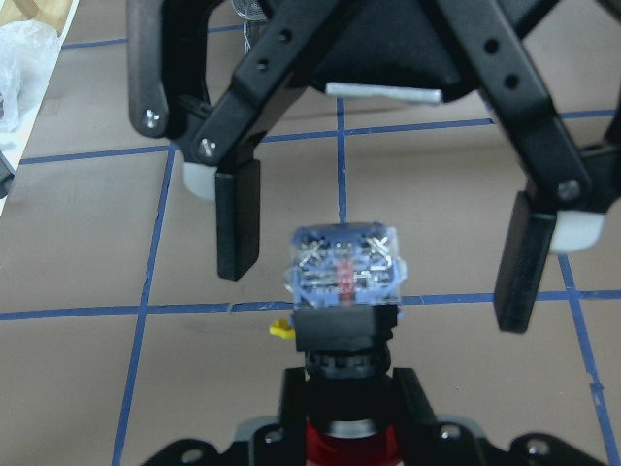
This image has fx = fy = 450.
Operator: From the camera, how far is the surface at (467, 110) in millimetres?
Robot: approx. 593 millimeters
Operator: Estimate how far from the lens the surface at (206, 267) is. (Unit: millimetres)
Robot: approx. 541 millimeters
Operator: Is the surface at (444, 345) nearer to the point the photo was taken from than the surface at (535, 21)? Write 1 for yes and 0 for no.
Robot: 0
Operator: Q: distance between the surface at (206, 267) and the surface at (471, 119) in millimetres?
Robot: approx. 386 millimeters
Operator: Find the distance between the surface at (471, 119) and the camera. (Unit: millimetres)
Robot: approx. 586 millimeters
Operator: camera to the surface at (219, 200) distance pls
(Unit: millimetres)
Robot: approx. 143 millimeters
Operator: For the log: distance between the surface at (274, 203) and the surface at (219, 200) in millimetres?
Robot: approx. 428 millimeters
